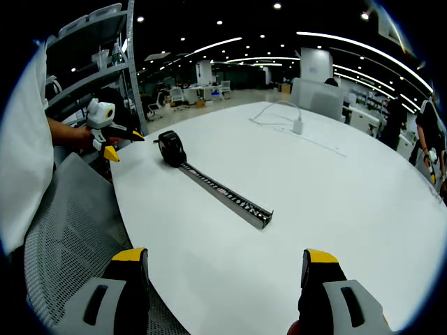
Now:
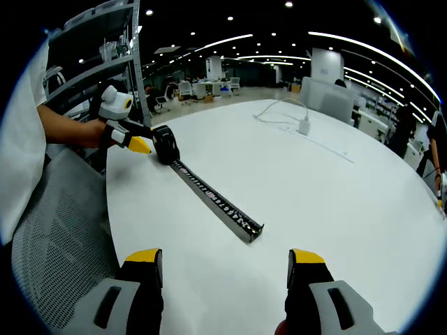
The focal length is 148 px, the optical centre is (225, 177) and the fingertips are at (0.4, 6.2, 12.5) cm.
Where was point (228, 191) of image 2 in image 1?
[237, 187]
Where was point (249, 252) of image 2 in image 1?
[261, 237]
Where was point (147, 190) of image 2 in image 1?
[157, 191]
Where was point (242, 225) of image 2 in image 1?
[254, 213]
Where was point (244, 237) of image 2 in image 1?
[257, 224]
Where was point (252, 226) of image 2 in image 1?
[263, 214]
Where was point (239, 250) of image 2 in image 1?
[252, 236]
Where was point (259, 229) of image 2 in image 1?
[269, 216]
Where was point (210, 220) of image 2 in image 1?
[222, 213]
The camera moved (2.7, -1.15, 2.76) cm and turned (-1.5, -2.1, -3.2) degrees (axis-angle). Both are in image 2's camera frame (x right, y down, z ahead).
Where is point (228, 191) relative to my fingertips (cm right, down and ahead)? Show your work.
Same point in image 1: (237, 187)
Lens distortion: small
Corrected for the turn = (237, 187) rotated by (1.5, 2.1, 3.2) degrees = (242, 184)
Parallax in x = 242 − 228 = 14 px
Pixels from centre = 242 − 225 = 17 px
Depth = (focal length × move right − pixels from centre × move ahead) / parallax = (148 × 2.7 − 17 × 2.76) / 14 = (399.6 − 46.92) / 14 = 352.68 / 14 = 25.2 cm
Right of the camera = (x − centre x) × depth / focal length = (228 − 225) × 25.2 / 148 = 0.5 cm
Down from the camera = (y − centre y) × depth / focal length = (191 − 177) × 25.2 / 148 = 2.4 cm
Offset = (right, down, depth) − fingertips = (0.5, 2.4, 25.2) − (0.4, 6.2, 12.5) = (0.1, -3.8, 12.7) cm
Would closing now pinch that exact spot? no
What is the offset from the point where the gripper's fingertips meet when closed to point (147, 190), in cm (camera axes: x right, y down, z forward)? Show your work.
Same point in image 1: (157, 191)
Lens distortion: too large to triangulate
Depth by eye ≈ 26.5 cm
Right of the camera ≈ -15.5 cm
Down from the camera ≈ 2.5 cm
Offset = (right, down, depth) − fingertips = (-15.5, 2.5, 26.5) − (0.4, 6.2, 12.5) = (-15.9, -3.7, 14.0) cm
Would closing now pinch that exact spot? no
